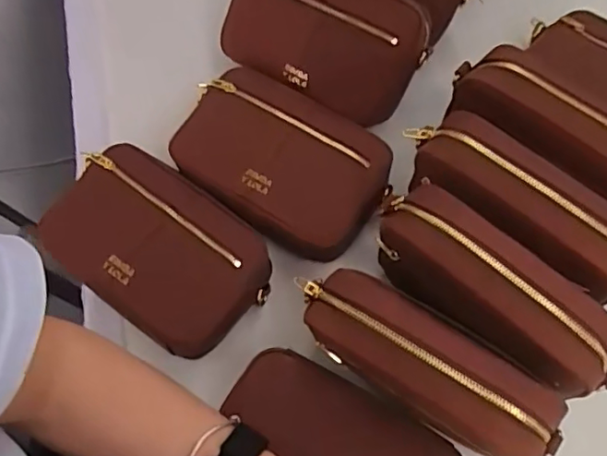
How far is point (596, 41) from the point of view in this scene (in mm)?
550

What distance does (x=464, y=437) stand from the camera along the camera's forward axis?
416 millimetres

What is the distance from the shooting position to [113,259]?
489mm

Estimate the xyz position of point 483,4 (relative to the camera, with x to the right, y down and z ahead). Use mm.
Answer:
(179, -223, 580)

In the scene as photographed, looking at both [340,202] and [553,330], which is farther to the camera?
[340,202]

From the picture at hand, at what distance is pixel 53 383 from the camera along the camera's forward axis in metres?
0.35

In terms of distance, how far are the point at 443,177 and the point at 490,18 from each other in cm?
21.5

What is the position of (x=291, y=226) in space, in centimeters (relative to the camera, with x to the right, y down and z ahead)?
(-1.0, -0.1, 51.7)

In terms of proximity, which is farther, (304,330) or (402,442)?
(304,330)

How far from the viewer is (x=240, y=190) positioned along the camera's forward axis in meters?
0.52

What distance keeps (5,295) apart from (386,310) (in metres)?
0.25

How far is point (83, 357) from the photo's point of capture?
353mm

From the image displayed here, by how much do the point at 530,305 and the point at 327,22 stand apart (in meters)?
0.31

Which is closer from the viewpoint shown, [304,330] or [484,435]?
[484,435]

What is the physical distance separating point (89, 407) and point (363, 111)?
0.38 meters

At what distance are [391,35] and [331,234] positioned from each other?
186 millimetres

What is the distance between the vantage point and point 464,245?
1.402ft

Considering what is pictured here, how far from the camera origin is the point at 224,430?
1.202 ft

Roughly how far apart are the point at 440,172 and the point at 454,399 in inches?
7.15

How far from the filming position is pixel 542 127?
0.48 m

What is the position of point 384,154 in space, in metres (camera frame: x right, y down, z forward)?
(0.073, -0.066, 0.527)

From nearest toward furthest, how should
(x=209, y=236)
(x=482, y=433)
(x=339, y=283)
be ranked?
(x=482, y=433) → (x=339, y=283) → (x=209, y=236)

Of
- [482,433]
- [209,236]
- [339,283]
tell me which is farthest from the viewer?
[209,236]
